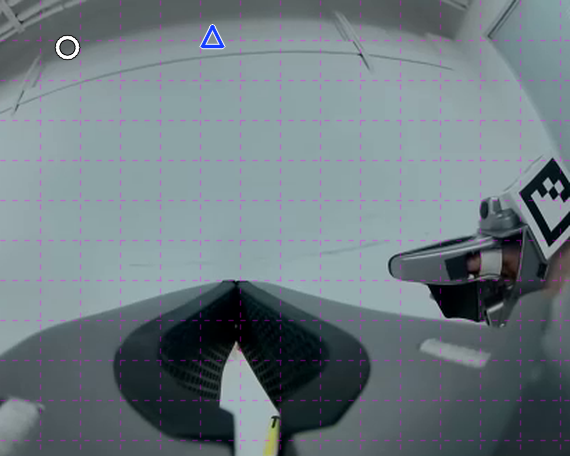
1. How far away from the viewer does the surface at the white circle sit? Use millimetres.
641mm
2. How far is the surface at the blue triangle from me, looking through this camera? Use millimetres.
866mm
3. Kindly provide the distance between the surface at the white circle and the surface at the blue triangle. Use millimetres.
1234mm
